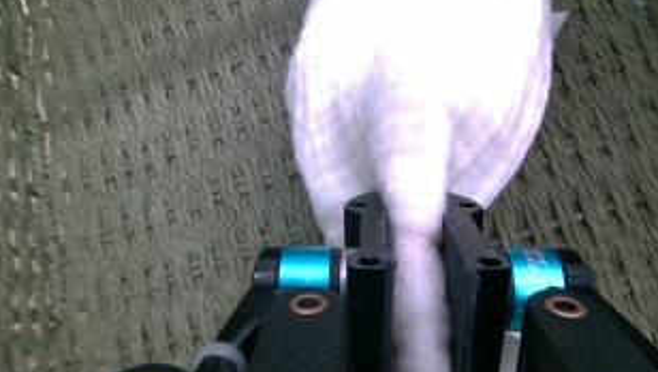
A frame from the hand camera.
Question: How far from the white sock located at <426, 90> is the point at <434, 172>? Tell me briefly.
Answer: My estimate is 1.9 centimeters.

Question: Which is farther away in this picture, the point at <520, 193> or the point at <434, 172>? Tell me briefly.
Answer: the point at <520, 193>

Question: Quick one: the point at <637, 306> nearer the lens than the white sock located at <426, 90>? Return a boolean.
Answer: False

